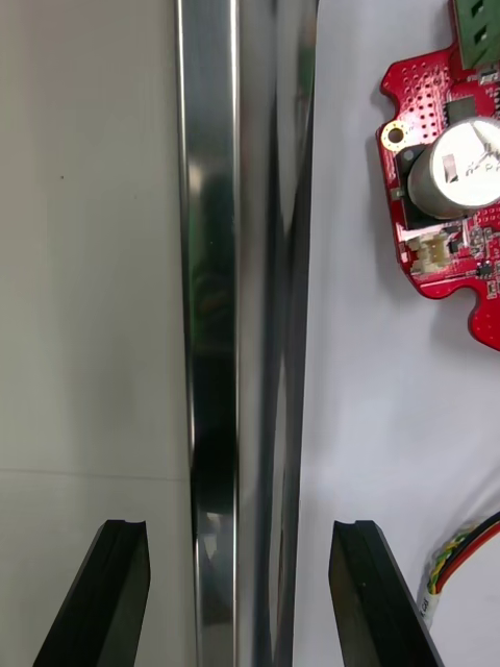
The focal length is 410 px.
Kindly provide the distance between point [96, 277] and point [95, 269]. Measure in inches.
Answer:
0.1 inches
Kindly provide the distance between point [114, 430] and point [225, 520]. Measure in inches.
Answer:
2.0 inches
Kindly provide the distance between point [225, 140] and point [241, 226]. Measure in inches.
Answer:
0.6 inches
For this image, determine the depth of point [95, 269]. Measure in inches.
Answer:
4.4 inches
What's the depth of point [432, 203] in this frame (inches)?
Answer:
3.1 inches
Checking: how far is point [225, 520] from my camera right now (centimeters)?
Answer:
9.5 centimeters
